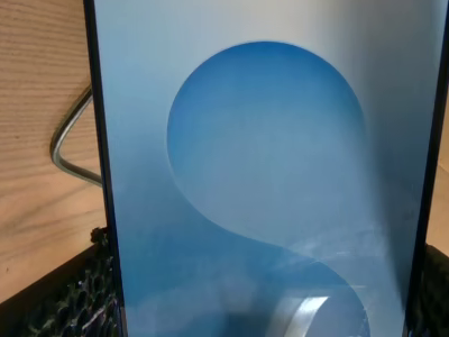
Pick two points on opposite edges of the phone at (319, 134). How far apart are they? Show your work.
True span: about 7.2 cm
Edge pixels: (99, 134), (439, 134)
Span in pixels = 439 - 99 = 340 px
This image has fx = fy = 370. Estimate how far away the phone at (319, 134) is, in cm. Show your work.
Depth = focal length * true span / span in pixels = 370 * 7.2 / 340 = 7.8 cm
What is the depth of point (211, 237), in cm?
8.2
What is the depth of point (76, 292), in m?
0.07
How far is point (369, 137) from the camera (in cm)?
7.8
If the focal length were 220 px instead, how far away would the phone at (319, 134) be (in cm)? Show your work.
Depth = focal length * true span / span in pixels = 220 * 7.2 / 340 = 4.7 cm
